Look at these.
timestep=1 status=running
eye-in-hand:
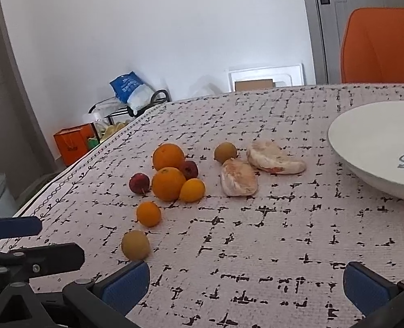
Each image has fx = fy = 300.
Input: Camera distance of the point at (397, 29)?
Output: 25.8 in
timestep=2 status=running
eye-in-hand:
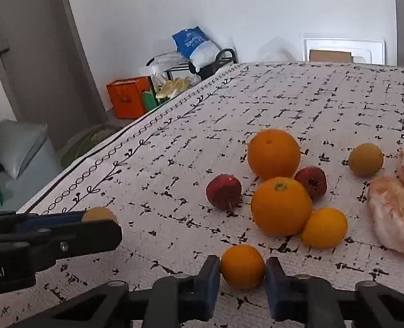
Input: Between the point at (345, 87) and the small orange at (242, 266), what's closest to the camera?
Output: the small orange at (242, 266)
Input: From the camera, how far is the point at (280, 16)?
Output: 63.1 in
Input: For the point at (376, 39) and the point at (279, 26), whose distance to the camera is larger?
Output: the point at (279, 26)
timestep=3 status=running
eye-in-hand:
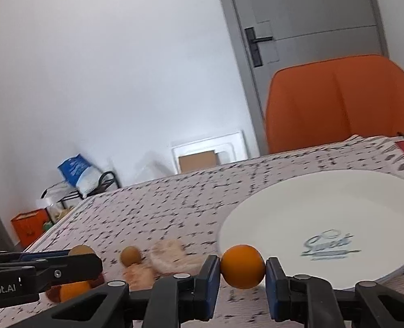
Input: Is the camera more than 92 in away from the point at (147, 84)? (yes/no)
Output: no
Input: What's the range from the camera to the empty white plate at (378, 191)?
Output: 11.3 in
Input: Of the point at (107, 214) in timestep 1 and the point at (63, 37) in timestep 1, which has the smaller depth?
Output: the point at (107, 214) in timestep 1
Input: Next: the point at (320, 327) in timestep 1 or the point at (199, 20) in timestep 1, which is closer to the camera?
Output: the point at (320, 327) in timestep 1
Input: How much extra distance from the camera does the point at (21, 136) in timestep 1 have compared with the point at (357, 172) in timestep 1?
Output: 88.8 in
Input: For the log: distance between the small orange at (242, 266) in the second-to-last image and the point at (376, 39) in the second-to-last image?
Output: 65.9 in
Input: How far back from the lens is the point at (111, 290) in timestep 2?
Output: 3.3 in
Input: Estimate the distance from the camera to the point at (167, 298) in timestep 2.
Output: 3.1 in
